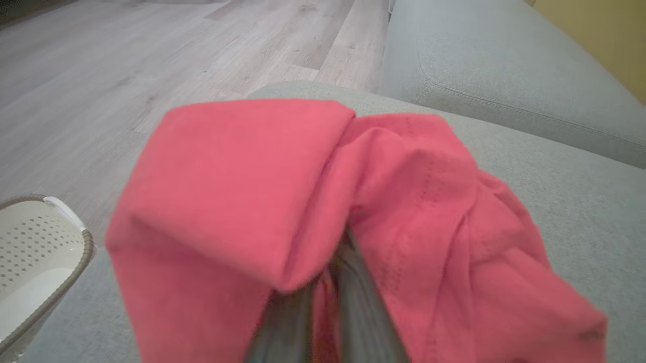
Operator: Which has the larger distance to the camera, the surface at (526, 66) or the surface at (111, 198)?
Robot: the surface at (111, 198)
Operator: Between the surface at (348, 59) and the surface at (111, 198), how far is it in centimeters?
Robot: ~109.9 centimeters
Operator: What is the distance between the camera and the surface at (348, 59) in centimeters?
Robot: ~118.3 centimeters
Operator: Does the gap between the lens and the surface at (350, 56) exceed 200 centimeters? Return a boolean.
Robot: false
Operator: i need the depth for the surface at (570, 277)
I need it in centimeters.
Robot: ~17.0 centimeters
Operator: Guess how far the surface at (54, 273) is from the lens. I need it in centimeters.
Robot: ~46.0 centimeters
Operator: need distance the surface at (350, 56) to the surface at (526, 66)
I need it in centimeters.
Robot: ~88.8 centimeters
